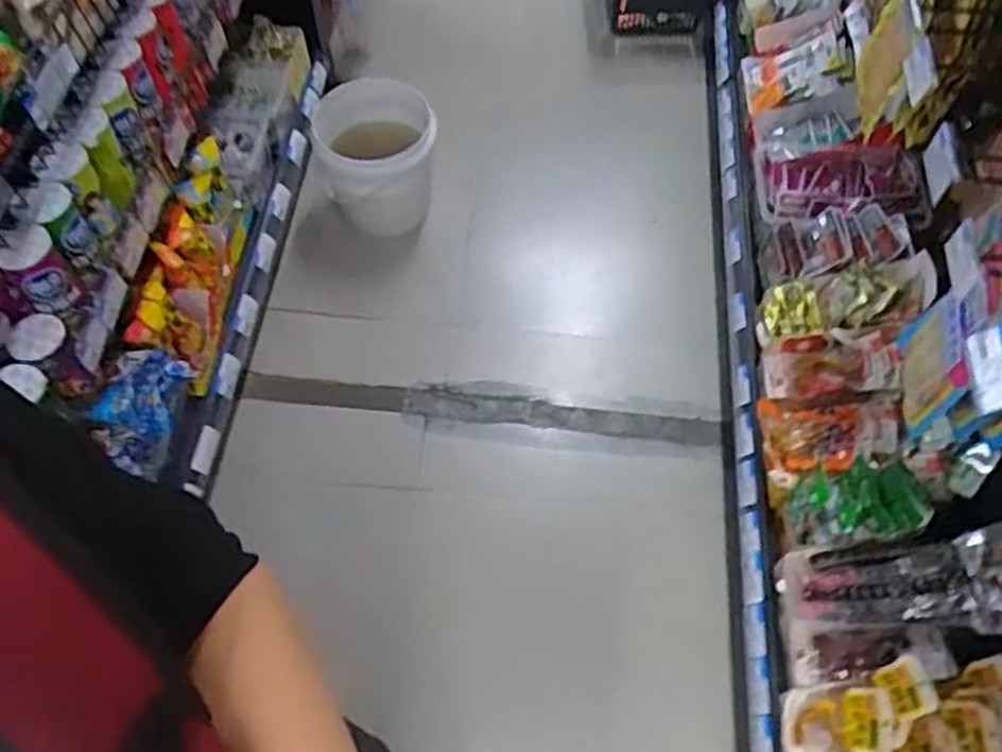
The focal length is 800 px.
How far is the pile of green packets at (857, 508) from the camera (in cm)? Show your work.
Opposite edges: (781, 513), (929, 495)
Physical size ≈ 21.1 cm
Size in the image = √((929 - 781)² + (513 - 495)²) = 149 px
Distance from the camera = focal length · physical size / size in the image = 800 · 21.1 / 149 = 113.3 cm
